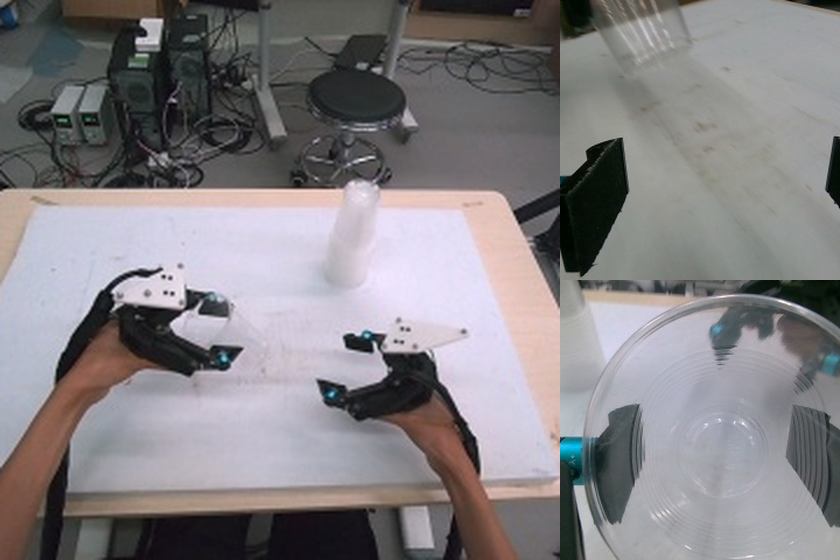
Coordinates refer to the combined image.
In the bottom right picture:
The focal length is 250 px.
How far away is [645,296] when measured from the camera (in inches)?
22.61

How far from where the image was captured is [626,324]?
44.8 centimetres

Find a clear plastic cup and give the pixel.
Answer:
[737,438]

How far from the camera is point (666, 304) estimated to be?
1.756 feet

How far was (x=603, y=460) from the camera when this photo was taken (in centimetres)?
9.1

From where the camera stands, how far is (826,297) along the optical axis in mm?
223

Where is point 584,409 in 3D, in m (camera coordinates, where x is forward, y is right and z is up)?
(0.289, -0.134, 0.011)

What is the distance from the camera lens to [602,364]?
12.57 inches

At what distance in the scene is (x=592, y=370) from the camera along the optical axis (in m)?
0.303

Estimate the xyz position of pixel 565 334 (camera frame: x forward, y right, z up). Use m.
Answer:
(0.263, -0.143, 0.091)

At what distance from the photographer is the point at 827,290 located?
225 millimetres
